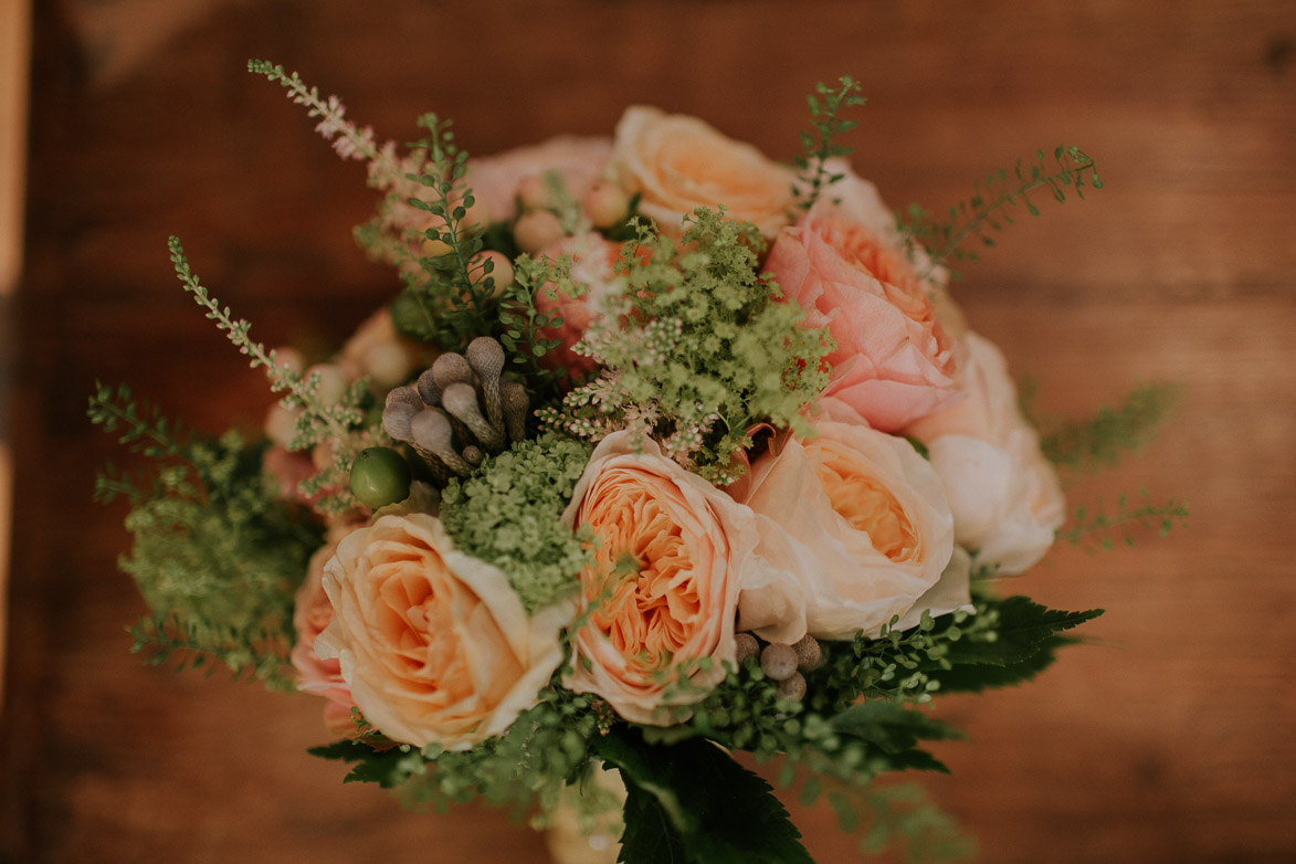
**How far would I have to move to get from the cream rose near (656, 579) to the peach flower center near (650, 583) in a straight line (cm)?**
About 0.3 cm

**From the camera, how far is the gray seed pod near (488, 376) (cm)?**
About 27.1 cm

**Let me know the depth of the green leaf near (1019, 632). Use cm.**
About 28.8 cm

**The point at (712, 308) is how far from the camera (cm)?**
About 25.8 cm

